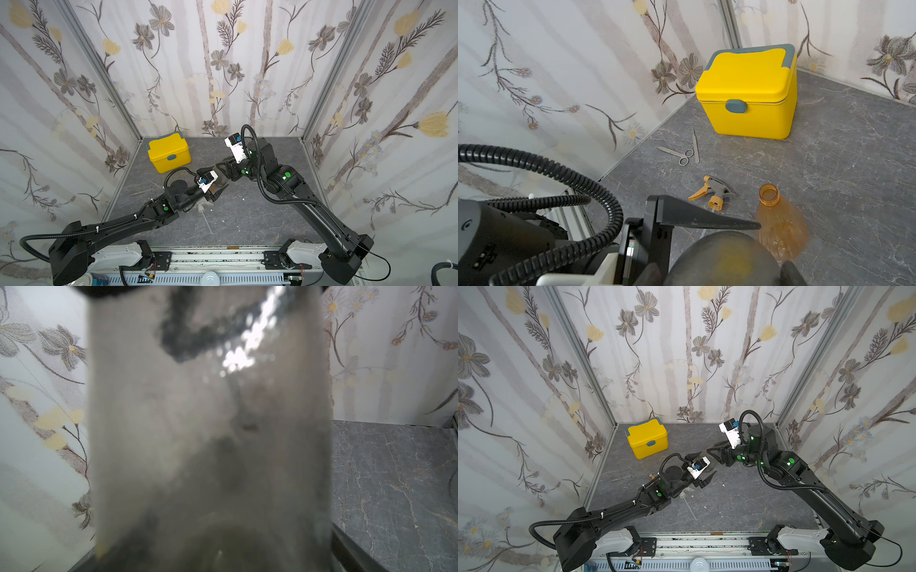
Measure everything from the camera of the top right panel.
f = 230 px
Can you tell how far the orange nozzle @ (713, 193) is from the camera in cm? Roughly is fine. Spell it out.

fifty-four centimetres

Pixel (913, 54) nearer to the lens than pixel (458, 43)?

yes

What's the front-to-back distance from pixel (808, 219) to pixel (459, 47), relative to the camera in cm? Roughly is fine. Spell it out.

ten centimetres

